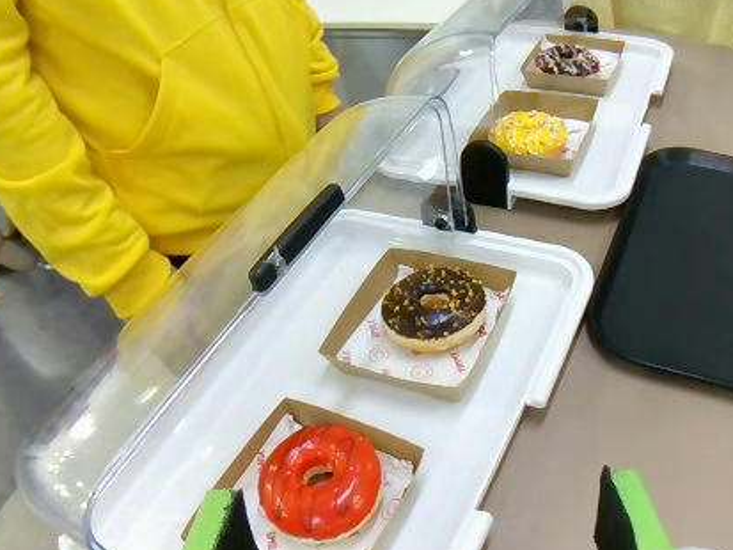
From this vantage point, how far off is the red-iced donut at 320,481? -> 0.462 m.
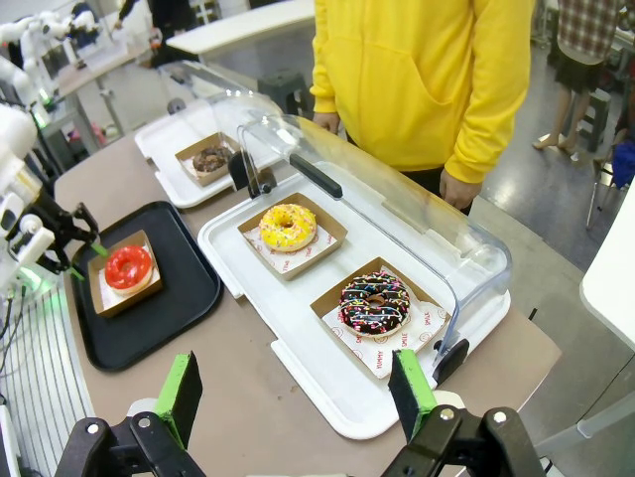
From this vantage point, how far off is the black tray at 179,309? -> 0.541 m.
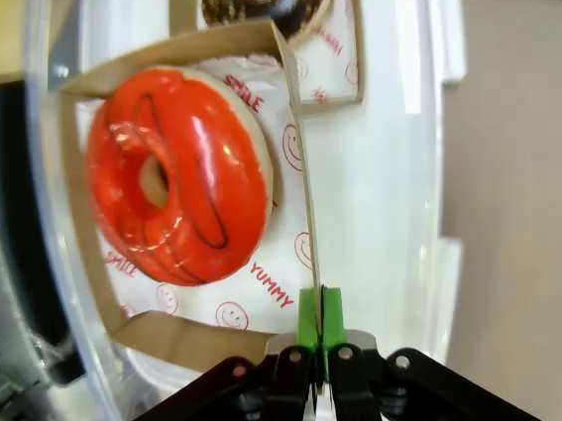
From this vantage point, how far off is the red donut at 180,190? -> 0.122 m.
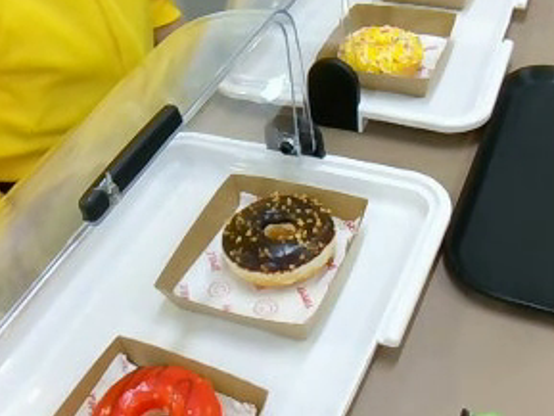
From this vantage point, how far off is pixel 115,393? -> 0.451 m.
